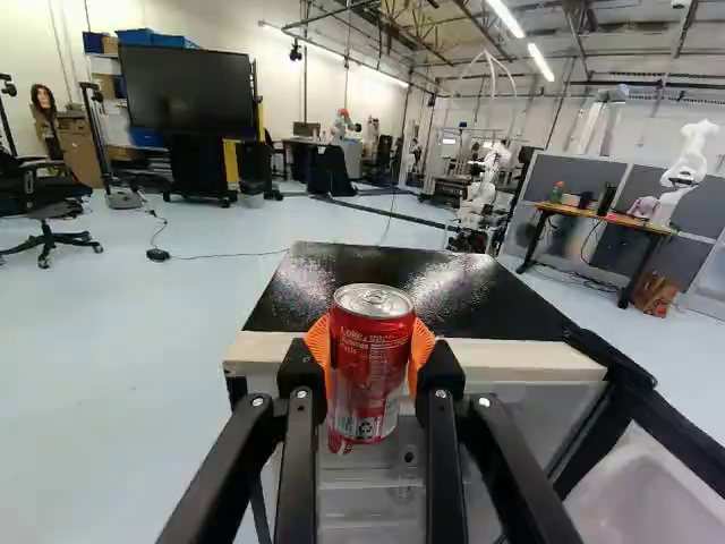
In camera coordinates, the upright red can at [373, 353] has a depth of 16 cm.
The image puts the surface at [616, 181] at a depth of 264 cm.
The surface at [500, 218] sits 293 cm from the camera.
